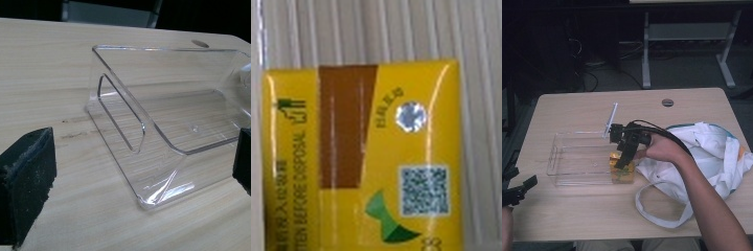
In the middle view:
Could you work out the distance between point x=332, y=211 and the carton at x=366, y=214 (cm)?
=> 0.7 cm
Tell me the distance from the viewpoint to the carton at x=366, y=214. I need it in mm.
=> 95 mm
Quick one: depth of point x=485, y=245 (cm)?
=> 20.7 cm
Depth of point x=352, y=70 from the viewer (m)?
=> 0.099 m
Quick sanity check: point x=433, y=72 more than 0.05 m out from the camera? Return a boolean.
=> True
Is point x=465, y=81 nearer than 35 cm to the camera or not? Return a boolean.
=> True
